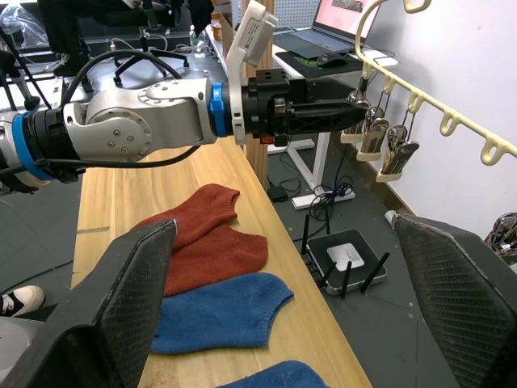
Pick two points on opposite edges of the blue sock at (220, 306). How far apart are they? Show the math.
Real span ≈ 7.6 cm
Edges: (218, 283), (224, 347)
Span in pixels = √((224 − 218)² + (347 − 283)²) = 64 px
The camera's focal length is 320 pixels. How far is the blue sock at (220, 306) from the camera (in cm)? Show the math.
Distance = focal length × real span ÷ span in pixels = 320 × 7.6 ÷ 64 = 38.0 cm
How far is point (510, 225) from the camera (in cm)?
17.1
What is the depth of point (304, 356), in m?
0.34
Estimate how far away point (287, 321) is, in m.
0.37
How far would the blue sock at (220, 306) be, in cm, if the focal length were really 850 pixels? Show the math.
Distance = focal length × real span ÷ span in pixels = 850 × 7.6 ÷ 64 = 100.9 cm
